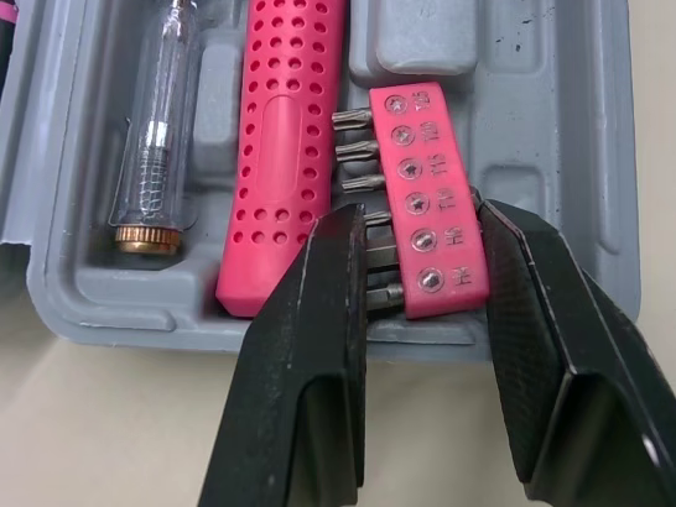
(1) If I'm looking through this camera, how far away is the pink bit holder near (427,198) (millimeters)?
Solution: 95 mm from the camera.
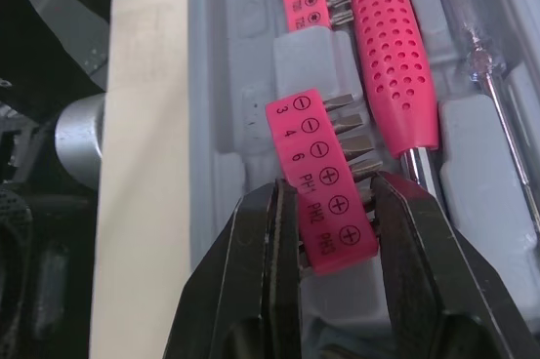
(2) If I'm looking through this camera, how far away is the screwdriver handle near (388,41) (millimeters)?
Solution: 126 mm from the camera.
